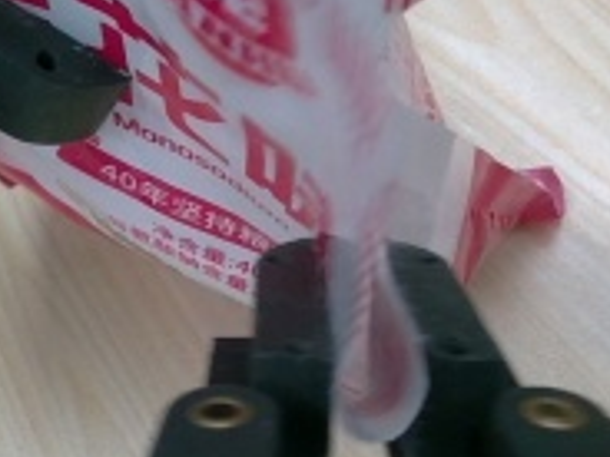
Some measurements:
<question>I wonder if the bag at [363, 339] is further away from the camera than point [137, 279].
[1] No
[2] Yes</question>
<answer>1</answer>
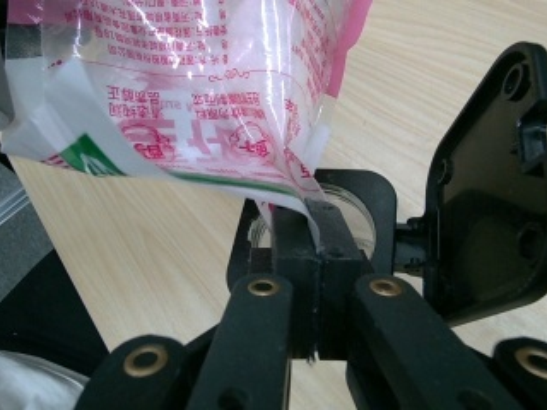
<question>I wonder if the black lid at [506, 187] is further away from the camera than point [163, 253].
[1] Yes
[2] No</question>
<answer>2</answer>
